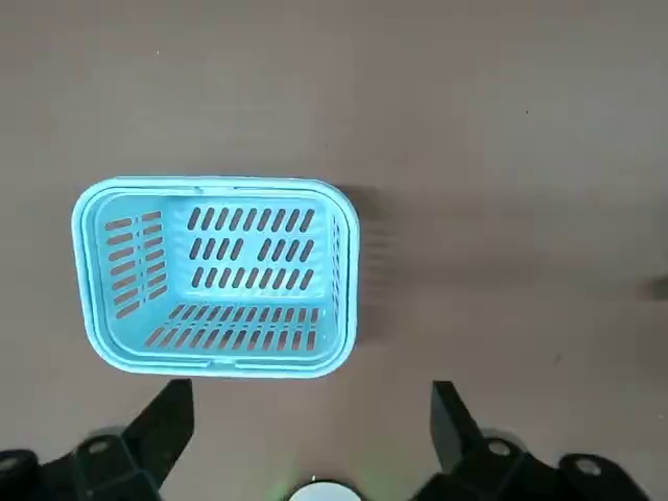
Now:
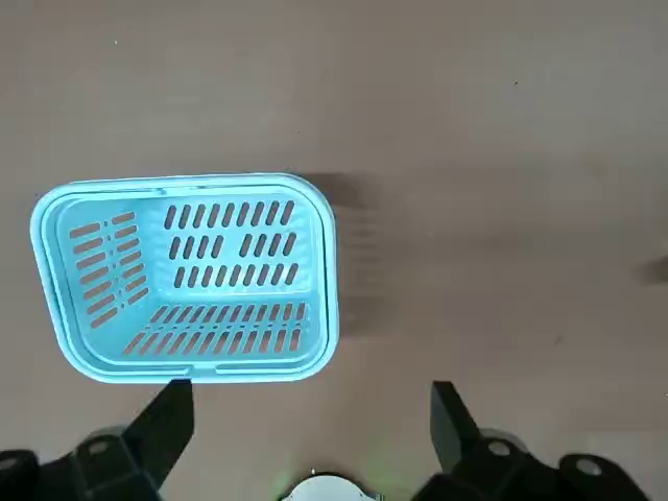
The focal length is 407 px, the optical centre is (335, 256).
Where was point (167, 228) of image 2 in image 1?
[190, 228]
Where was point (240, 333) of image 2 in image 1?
[258, 332]
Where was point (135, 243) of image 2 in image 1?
[159, 241]
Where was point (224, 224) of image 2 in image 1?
[246, 228]
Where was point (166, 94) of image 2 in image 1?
[200, 103]
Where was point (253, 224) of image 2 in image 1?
[273, 230]
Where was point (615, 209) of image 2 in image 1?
[615, 233]
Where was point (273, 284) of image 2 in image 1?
[288, 288]
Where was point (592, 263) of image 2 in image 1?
[592, 284]
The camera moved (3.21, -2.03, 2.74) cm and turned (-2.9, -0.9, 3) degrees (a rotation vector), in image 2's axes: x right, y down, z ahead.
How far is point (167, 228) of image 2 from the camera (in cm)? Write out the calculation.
Same point in image 1: (190, 228)
Lens distortion: small
Corrected for the turn = (190, 228) rotated by (2.9, 0.9, -3) degrees = (195, 215)
Disparity in x = 195 − 167 = 28 px
Pixels from centre = 195 − 335 = -140 px
Depth = (focal length × move right − pixels from centre × move ahead) / disparity = (407 × 3.21 − (-140) × 2.74) / 28 = (1306.47 − (-383.6)) / 28 = 1690.07 / 28 = 60.4 cm
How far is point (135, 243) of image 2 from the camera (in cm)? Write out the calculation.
Same point in image 1: (159, 241)
Lens distortion: small
Corrected for the turn = (159, 241) rotated by (2.9, 0.9, -3) degrees = (165, 230)
Disparity in x = 165 − 135 = 30 px
Pixels from centre = 165 − 335 = -170 px
Depth = (focal length × move right − pixels from centre × move ahead) / disparity = (407 × 3.21 − (-170) × 2.74) / 30 = (1306.47 − (-465.8)) / 30 = 1772.27 / 30 = 59.1 cm
